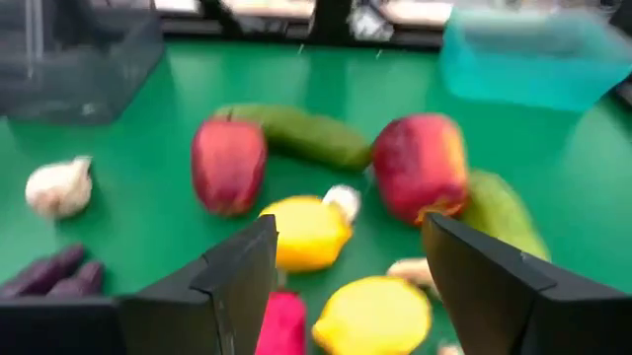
Estimate depth: the garlic bulb at pixel <59, 185>.
(A) 104.1 cm
(B) 24.3 cm
(C) 50.3 cm
(B)
What distance separates the green cucumber at pixel <300, 133> from the camera?
(A) 15.7 cm
(B) 30.4 cm
(B)
Identify whichever of the point at <170, 269> and the point at <612, 201> lies farther from the camera.
(A) the point at <612, 201>
(B) the point at <170, 269>
(A)
Could you estimate how far the point at <230, 232> is from the camera?
(A) 26.7 cm
(B) 94.4 cm
(C) 50.2 cm
(D) 177.5 cm
(A)
